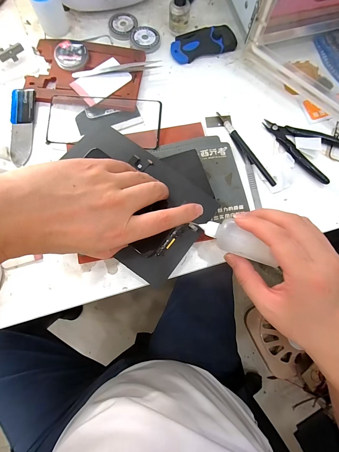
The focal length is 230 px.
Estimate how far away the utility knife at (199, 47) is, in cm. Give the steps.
Opposite edges: (170, 53), (235, 35)
True size across the view ≈ 10.6 cm
Size in the image = √((235 - 170)² + (53 - 35)²) = 67 px
Distance from the camera = focal length · true size / size in the image = 230 · 10.6 / 67 = 36.4 cm
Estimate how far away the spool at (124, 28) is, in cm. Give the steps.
Opposite edges: (108, 25), (137, 25)
True size across the view ≈ 4.8 cm
Size in the image = 137 - 108 = 29 px
Distance from the camera = focal length · true size / size in the image = 230 · 4.8 / 29 = 38.1 cm
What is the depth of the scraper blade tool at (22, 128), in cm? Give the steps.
Opposite edges: (23, 89), (20, 166)
True size across the view ≈ 11.0 cm
Size in the image = √((23 - 20)² + (166 - 89)²) = 77 px
Distance from the camera = focal length · true size / size in the image = 230 · 11.0 / 77 = 32.9 cm
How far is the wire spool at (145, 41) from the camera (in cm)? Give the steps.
Opposite edges: (130, 39), (160, 39)
True size across the view ≈ 4.9 cm
Size in the image = 160 - 130 = 30 px
Distance from the camera = focal length · true size / size in the image = 230 · 4.9 / 30 = 37.6 cm
